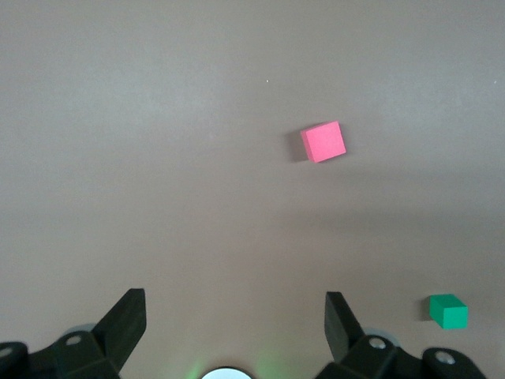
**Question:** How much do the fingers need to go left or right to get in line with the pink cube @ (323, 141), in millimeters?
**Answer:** For the fingers to line up with the pink cube @ (323, 141), the hand should shift 132 millimeters right.

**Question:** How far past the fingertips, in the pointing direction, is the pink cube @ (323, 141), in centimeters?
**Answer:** The gripper's remaining advance to be level with the pink cube @ (323, 141) is 39.2 centimeters.

